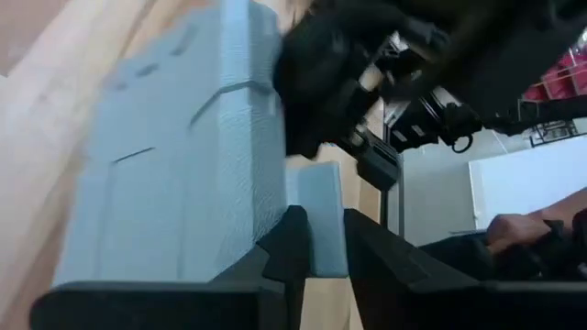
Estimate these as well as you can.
Vertical end effector aim correction toward the ribbed outer shell at x=184, y=165 (wrist cam) = up
the ribbed outer shell at x=184, y=165 forward separation from the jaw tips along the gripper's axis = 0.016m
the ribbed outer shell at x=184, y=165 lateral offset relative to the gripper = left by 0.055m
